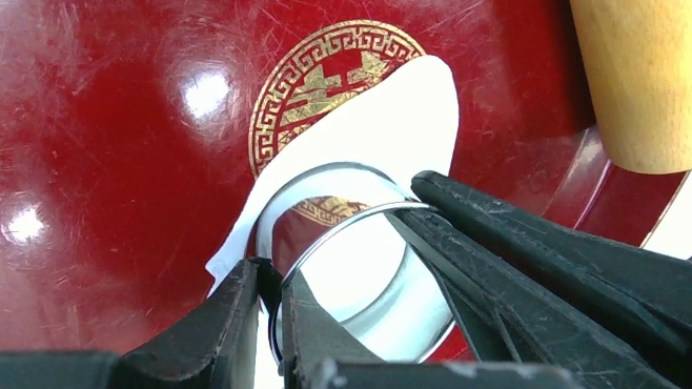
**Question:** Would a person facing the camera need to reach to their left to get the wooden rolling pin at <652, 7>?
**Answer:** yes

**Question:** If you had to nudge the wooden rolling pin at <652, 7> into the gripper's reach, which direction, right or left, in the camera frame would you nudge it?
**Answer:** left

